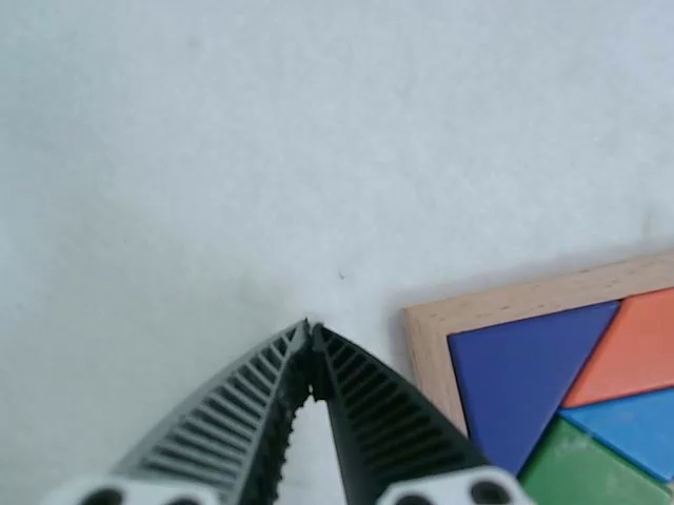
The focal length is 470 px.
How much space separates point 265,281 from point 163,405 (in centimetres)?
4.9

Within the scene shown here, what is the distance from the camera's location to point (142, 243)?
15.0 centimetres

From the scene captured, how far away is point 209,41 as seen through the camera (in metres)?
0.152

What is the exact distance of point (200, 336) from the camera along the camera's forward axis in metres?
0.147

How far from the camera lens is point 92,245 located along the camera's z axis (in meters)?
0.150

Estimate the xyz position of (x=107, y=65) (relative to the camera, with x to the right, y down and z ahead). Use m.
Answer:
(-0.074, -0.062, 0.154)

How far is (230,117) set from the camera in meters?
0.150

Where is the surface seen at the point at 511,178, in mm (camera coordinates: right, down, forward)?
(52, -24, 144)

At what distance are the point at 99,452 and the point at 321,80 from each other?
0.440 ft

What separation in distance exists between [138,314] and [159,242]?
0.023 metres

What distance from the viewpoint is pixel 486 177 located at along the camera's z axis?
0.474 feet

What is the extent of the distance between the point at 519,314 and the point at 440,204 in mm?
39

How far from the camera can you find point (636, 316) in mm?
134

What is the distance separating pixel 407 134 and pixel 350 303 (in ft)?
0.181

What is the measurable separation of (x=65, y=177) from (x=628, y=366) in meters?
0.178

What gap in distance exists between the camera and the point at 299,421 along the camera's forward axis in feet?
0.479

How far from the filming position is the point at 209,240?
149 millimetres

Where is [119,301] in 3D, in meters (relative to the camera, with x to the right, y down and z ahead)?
(-0.069, 0.014, 0.149)
